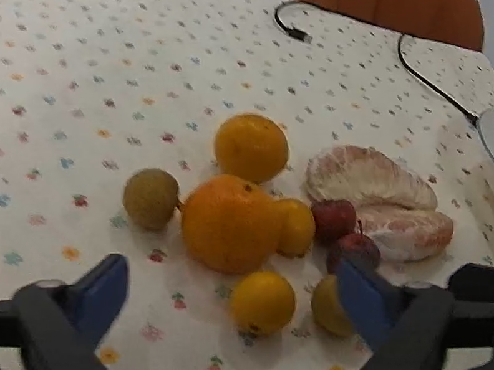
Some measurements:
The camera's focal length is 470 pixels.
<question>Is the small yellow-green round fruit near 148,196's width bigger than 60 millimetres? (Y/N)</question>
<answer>N</answer>
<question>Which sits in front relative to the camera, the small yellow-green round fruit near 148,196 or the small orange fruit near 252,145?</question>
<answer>The small yellow-green round fruit</answer>
